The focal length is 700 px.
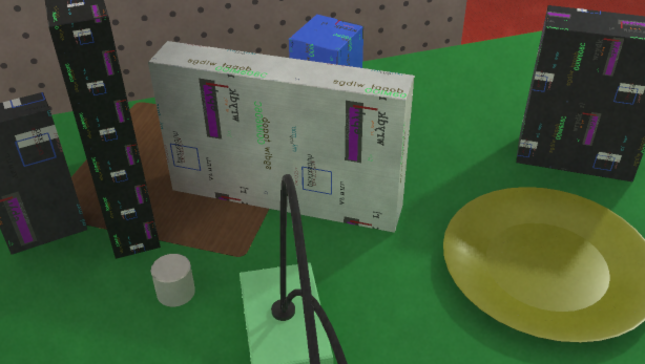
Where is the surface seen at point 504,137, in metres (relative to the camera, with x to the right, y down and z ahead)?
(0.264, -0.064, 1.016)

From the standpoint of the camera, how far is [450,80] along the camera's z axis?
3.724 ft

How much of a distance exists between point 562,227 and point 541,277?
3.70 inches

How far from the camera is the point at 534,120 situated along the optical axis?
92.0cm

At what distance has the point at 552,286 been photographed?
0.795 meters

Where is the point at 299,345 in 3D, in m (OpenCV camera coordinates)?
(-0.022, 0.161, 0.689)

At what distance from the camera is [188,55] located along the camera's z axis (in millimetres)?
814

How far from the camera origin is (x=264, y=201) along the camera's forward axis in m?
0.897

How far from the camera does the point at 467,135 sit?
102.0 centimetres

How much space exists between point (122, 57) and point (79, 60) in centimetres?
76.3

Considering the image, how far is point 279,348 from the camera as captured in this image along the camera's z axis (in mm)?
686

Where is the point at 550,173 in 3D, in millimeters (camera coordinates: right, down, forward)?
(310, -11, 954)

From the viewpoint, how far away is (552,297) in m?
0.784

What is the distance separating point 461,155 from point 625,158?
0.211 metres

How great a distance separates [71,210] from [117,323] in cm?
16.6

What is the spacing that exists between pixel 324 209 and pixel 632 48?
0.412 m

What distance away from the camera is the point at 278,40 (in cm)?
148.2
